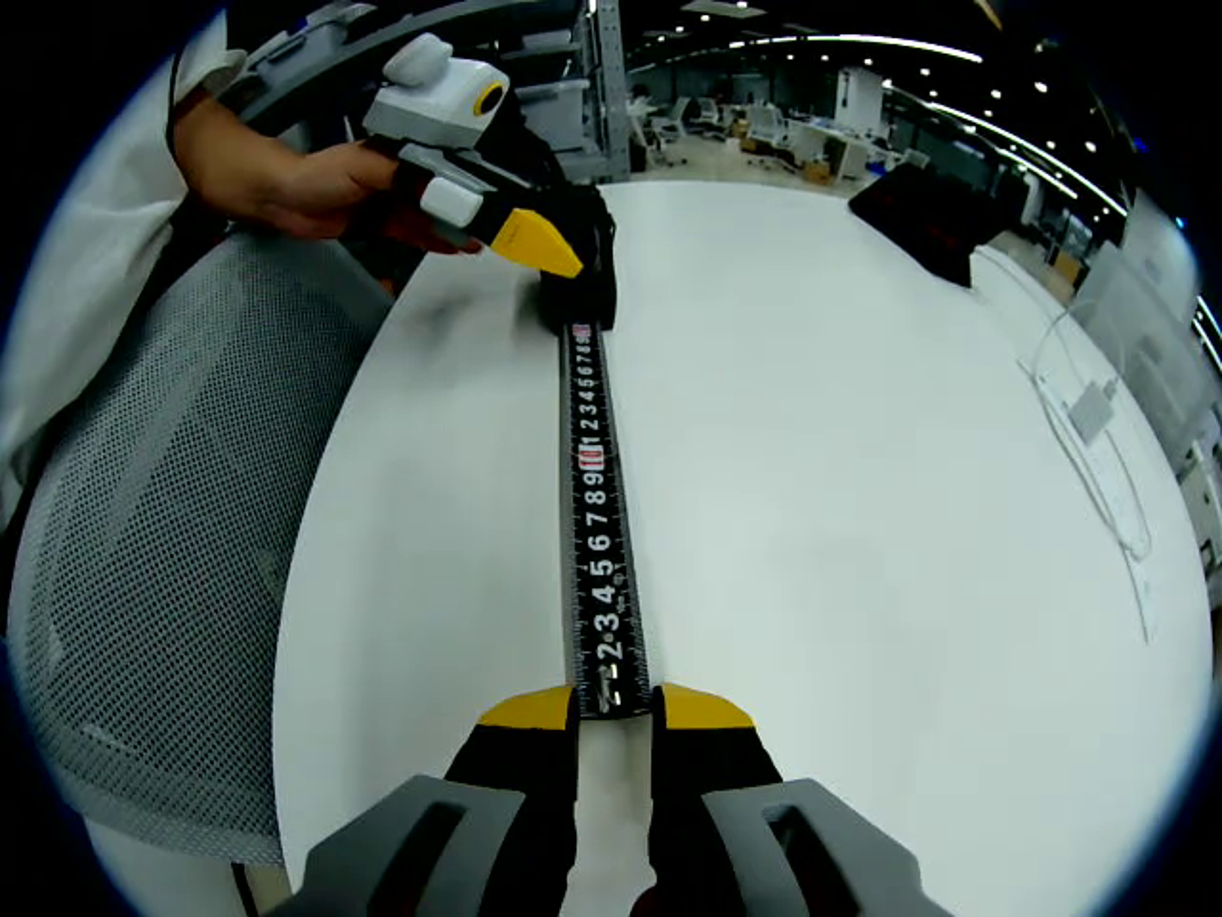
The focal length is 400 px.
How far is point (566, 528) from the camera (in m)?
0.15
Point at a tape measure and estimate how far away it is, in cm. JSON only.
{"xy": [600, 577], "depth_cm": 13.5}
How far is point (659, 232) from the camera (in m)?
0.32
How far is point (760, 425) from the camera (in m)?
0.18
